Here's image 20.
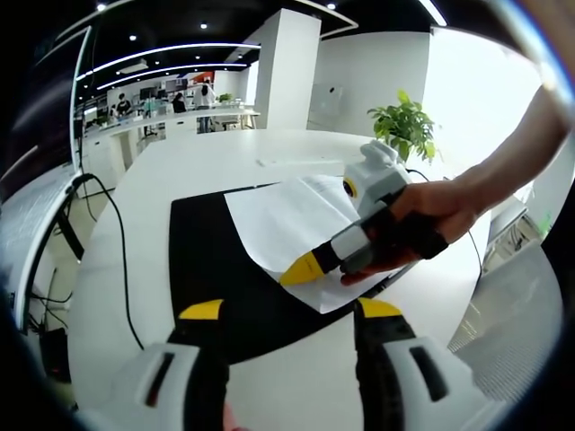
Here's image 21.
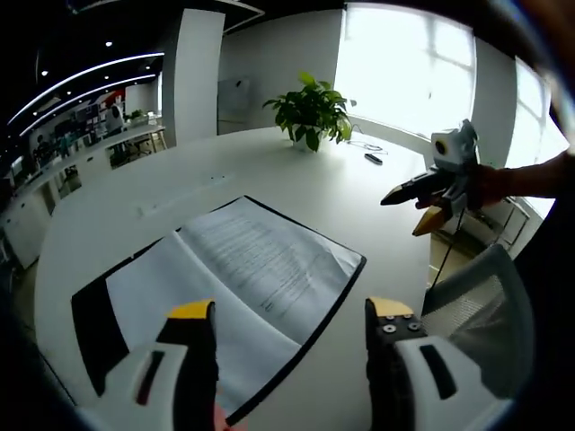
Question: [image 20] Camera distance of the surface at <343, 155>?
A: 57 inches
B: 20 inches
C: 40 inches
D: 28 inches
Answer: D

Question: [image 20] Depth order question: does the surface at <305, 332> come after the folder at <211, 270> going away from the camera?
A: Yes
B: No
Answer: B

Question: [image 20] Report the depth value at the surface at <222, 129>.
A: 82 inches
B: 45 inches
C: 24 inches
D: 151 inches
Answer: D

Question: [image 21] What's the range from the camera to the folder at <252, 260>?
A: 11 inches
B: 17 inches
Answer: A

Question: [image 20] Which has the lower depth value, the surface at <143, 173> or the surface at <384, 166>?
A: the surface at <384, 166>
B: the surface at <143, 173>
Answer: A

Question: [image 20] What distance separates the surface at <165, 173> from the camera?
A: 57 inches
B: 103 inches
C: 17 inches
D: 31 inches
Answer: C

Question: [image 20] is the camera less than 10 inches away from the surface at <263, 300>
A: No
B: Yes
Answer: B

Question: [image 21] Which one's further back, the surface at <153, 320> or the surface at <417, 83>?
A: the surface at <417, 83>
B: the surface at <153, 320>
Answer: A

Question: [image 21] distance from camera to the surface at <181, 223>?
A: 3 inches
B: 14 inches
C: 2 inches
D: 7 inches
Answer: B

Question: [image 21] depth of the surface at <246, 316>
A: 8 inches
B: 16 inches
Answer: A

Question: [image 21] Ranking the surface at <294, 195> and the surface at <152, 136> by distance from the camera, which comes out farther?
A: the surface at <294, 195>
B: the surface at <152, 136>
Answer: B

